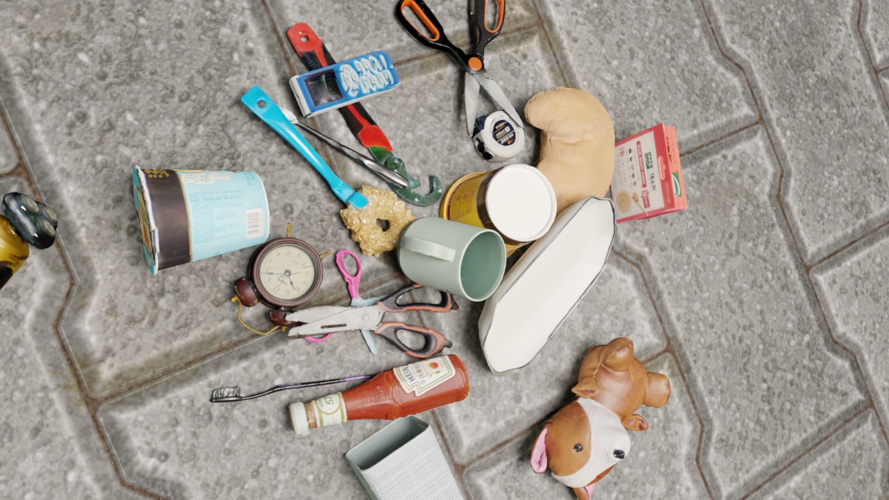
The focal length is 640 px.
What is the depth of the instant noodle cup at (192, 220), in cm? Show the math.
Edge pixels: (137, 220), (270, 220)
Physical size across the line of sight ≈ 13.9 cm
Size in the image = 270 − 137 = 133 px
Depth = focal length × physical size ÷ size in the image = 640 × 13.9 ÷ 133 = 66.9 cm
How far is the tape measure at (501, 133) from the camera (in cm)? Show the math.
Edge pixels: (471, 136), (524, 136)
Physical size across the line of sight ≈ 7.0 cm
Size in the image = 524 − 471 = 53 px
Depth = focal length × physical size ÷ size in the image = 640 × 7.0 ÷ 53 = 84.5 cm
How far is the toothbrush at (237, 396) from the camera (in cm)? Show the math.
Edge pixels: (211, 392), (371, 378)
Physical size across the line of sight ≈ 18.1 cm
Size in the image = √((371 − 211)² + (392 − 378)²) = 161 px
Depth = focal length × physical size ÷ size in the image = 640 × 18.1 ÷ 161 = 72.0 cm
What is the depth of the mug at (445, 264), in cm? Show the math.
Edge pixels: (397, 245), (504, 272)
Physical size across the line of sight ≈ 12.6 cm
Size in the image = √((504 − 397)² + (272 − 245)²) = 110 px
Depth = focal length × physical size ÷ size in the image = 640 × 12.6 ÷ 110 = 73.3 cm
